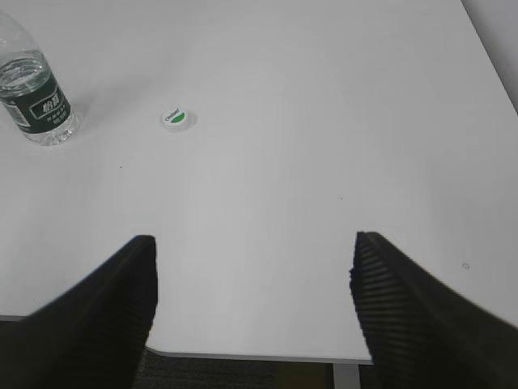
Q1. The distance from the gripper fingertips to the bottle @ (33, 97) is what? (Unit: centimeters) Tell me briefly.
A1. My estimate: 38.6 centimeters.

